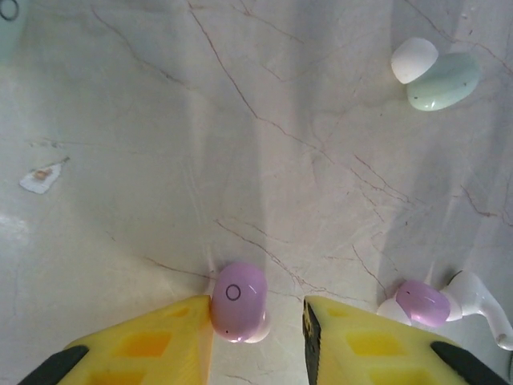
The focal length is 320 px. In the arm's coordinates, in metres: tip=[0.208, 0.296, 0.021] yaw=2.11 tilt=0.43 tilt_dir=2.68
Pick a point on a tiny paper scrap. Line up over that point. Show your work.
Tiny paper scrap: at (40, 178)
Going straight down, the gripper lands at: (257, 312)
Offset right in the image ≈ -0.051 m
Offset up in the image ≈ 0.042 m
Image right, in the arm's axes = (cos(yaw), sin(yaw)) = (cos(2.11), sin(2.11)) = (-0.513, 0.858)
Image up, in the arm's axes = (-sin(yaw), cos(yaw)) = (-0.858, -0.513)
Move = offset right · image right + offset up · image up = -0.051 · (-0.513, 0.858) + 0.042 · (-0.858, -0.513) = (-0.010, -0.065) m
Target = tip + move = (0.208, 0.296) + (-0.010, -0.065) = (0.198, 0.231) m
Distance to move = √((-0.010)² + (-0.065)²) = 0.066 m
Lined up before the move (within 0.02 m)? 0.066 ≥ 0.02, so no
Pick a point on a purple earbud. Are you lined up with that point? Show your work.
Purple earbud: at (236, 299)
Going straight down, the gripper lands at: (257, 312)
Offset right in the image ≈ -0.007 m
Offset up in the image ≈ 0.008 m
Image right, in the arm's axes = (cos(yaw), sin(yaw)) = (cos(2.11), sin(2.11)) = (-0.513, 0.858)
Image up, in the arm's axes = (-sin(yaw), cos(yaw)) = (-0.858, -0.513)
Move = offset right · image right + offset up · image up = -0.007 · (-0.513, 0.858) + 0.008 · (-0.858, -0.513) = (-0.003, -0.010) m
Target = tip + move = (0.208, 0.296) + (-0.003, -0.010) = (0.205, 0.286) m
Distance to move = √((-0.003)² + (-0.010)²) = 0.010 m
Lined up (within 0.02 m)? 0.010 < 0.02, so yes
